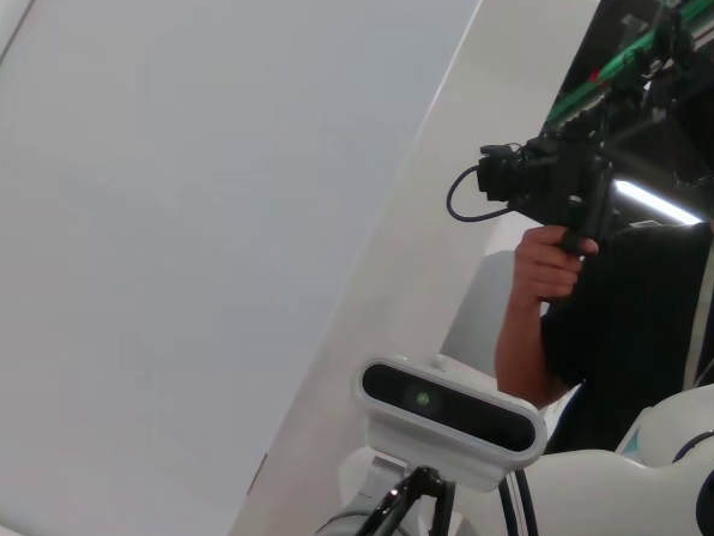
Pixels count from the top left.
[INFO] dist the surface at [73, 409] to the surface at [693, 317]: 26.1 in
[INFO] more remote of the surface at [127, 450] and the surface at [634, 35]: the surface at [634, 35]
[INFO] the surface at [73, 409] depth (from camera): 26.4 in
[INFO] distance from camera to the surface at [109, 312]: 26.5 in
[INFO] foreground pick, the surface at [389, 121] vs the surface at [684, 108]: the surface at [389, 121]
